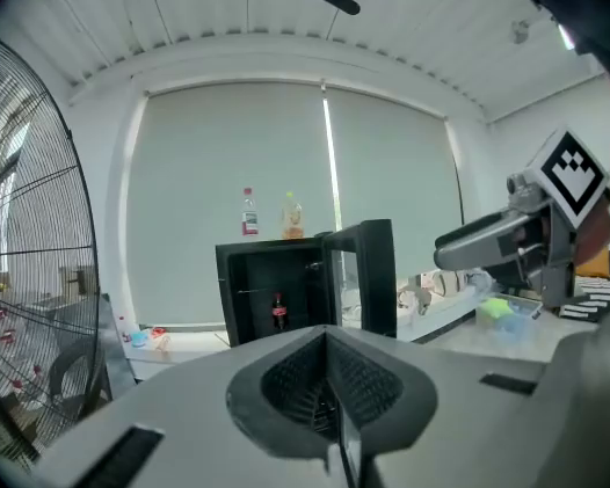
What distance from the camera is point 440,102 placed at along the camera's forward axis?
1450 millimetres

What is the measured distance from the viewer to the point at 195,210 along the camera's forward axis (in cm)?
121.0

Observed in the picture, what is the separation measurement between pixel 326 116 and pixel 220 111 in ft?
3.049

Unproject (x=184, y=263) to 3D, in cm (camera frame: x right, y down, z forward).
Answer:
(-90.8, 15.0, 120.1)

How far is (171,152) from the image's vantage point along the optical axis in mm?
1162

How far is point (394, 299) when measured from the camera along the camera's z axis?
0.200 m

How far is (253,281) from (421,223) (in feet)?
5.387

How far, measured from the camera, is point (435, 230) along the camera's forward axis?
1571 millimetres

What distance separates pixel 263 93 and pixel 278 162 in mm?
740

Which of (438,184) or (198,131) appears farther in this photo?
(438,184)

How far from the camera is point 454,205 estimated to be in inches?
64.47

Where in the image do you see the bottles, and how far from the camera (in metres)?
[251, 215], 0.686 metres

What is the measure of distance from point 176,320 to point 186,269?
1.421ft

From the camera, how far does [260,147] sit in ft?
4.212

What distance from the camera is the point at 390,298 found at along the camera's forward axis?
7.86 inches

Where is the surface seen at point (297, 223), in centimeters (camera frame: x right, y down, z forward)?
(-3.1, -8.4, 70.4)

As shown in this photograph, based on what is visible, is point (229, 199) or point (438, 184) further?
point (438, 184)
